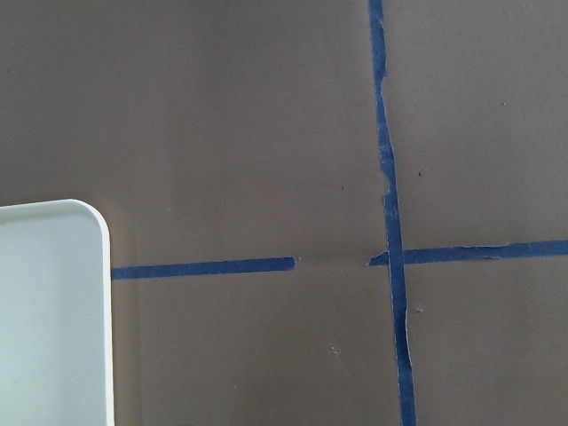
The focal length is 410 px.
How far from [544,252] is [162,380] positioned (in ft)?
0.945

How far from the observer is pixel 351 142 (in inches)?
11.95

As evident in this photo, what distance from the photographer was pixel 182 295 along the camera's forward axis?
31.8 centimetres

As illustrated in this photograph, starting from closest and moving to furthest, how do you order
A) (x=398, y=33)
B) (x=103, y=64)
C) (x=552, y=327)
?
(x=552, y=327)
(x=398, y=33)
(x=103, y=64)

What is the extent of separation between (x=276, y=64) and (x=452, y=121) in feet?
0.454

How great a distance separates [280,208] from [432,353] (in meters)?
0.147

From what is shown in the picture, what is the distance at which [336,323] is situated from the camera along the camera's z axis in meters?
0.294

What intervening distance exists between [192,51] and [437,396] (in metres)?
0.318

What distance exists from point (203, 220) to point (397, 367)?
0.177m

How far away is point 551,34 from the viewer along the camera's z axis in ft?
0.932

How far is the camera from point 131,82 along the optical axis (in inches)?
13.57

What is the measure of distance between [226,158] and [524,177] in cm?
21.3

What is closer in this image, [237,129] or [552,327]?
[552,327]

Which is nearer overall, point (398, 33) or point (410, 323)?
point (410, 323)

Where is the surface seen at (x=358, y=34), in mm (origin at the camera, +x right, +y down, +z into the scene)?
(55, -134, 310)

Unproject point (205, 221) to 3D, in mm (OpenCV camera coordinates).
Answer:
(-62, 8, 320)

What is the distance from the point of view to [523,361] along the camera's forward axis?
0.268 meters

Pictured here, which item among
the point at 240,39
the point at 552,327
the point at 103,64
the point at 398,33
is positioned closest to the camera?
the point at 552,327

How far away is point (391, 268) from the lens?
29.0 centimetres

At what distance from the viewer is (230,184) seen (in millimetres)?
319

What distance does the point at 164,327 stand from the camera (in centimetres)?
31.9

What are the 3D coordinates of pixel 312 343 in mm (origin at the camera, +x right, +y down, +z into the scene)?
(20, 95, 296)

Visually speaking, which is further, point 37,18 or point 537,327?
point 37,18
